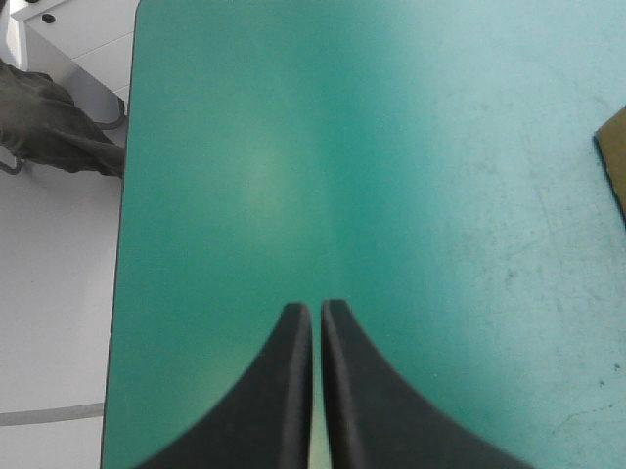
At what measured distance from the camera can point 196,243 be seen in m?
0.418

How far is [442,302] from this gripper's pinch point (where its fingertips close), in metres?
0.241

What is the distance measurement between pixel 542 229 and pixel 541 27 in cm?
16.6

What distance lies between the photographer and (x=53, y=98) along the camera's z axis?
1.108 metres

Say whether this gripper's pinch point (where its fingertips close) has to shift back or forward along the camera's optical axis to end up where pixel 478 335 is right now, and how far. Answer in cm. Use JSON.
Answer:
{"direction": "forward", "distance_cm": 20.7}

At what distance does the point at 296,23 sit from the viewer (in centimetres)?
46.2

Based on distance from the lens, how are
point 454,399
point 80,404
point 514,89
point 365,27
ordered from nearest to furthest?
1. point 454,399
2. point 514,89
3. point 365,27
4. point 80,404

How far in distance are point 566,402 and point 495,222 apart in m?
0.122

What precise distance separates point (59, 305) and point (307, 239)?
55.66 inches

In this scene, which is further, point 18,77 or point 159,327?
point 18,77

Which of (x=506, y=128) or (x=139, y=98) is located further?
(x=139, y=98)

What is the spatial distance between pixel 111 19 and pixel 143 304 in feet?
2.883

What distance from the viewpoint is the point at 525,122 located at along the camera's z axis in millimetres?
364

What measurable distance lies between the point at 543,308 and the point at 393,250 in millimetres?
105

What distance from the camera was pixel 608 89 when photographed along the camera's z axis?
0.352 m

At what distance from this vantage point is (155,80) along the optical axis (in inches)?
19.50

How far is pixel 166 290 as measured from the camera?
0.413m

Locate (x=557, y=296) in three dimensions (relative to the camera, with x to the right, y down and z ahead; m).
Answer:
(0.162, 0.057, 0.320)

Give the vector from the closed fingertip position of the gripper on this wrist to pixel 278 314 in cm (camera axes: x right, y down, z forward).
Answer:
(-2.6, 4.9, 25.5)

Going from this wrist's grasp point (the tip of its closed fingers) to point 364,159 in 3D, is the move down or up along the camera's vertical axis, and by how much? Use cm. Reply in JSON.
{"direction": "up", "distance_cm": 7.3}

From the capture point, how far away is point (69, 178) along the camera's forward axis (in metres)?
1.702

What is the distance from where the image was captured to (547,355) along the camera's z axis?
0.311 meters

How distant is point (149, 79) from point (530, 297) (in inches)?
15.94

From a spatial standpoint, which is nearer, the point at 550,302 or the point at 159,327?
the point at 550,302

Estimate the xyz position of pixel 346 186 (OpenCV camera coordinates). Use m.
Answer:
(0.030, -0.020, 0.392)

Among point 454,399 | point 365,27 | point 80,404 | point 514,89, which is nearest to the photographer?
point 454,399

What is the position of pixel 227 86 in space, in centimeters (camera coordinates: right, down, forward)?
(-7.8, -11.9, 46.3)
